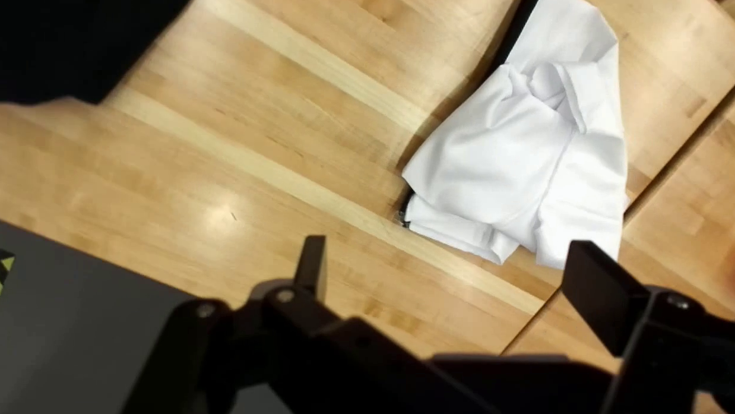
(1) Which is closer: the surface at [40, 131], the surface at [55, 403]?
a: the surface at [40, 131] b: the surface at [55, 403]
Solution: a
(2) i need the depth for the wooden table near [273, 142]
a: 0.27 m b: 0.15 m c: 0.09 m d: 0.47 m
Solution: d
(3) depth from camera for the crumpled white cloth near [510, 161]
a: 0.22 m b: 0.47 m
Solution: b
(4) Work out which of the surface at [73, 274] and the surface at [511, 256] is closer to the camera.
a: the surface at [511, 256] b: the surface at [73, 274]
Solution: a
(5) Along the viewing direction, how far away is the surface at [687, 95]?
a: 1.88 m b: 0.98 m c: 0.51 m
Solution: c
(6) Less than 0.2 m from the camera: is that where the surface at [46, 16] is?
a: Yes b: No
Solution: b
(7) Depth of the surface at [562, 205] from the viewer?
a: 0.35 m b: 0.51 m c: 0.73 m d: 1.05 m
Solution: b
